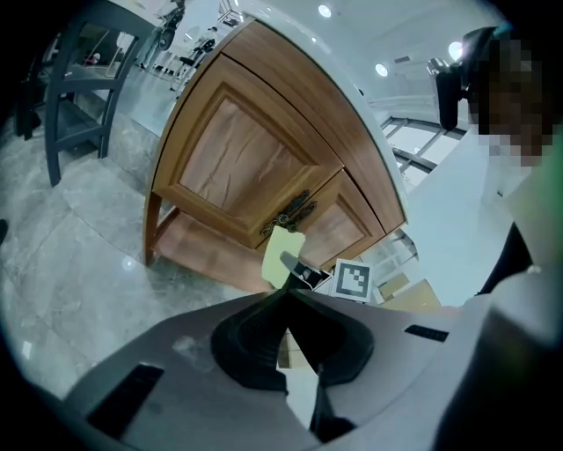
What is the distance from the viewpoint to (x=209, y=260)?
1.583 feet

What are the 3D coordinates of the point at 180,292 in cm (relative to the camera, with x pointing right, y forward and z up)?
(-41.5, 42.5, -27.8)

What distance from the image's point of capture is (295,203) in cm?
25.9

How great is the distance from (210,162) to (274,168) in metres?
0.12

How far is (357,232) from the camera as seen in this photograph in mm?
341

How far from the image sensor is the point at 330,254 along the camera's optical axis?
390mm

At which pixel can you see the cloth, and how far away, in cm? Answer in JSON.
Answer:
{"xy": [281, 256], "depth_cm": 29.7}

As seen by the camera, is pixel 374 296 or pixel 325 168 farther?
pixel 374 296

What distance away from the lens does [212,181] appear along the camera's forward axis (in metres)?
0.23

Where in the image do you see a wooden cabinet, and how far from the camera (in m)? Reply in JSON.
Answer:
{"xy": [256, 168], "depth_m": 0.222}

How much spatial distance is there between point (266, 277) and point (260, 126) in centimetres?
30.7

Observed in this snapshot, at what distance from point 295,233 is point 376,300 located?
2183 millimetres

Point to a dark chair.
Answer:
(80, 80)

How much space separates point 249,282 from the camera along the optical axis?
54.8 centimetres

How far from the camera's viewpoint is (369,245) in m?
0.37

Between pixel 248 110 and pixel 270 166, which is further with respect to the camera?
pixel 270 166

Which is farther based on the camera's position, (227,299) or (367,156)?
(227,299)

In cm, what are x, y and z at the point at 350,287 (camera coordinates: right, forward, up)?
(10.7, 18.9, -10.2)

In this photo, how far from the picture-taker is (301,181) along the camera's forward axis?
235 millimetres

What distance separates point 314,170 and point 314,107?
10.4 centimetres
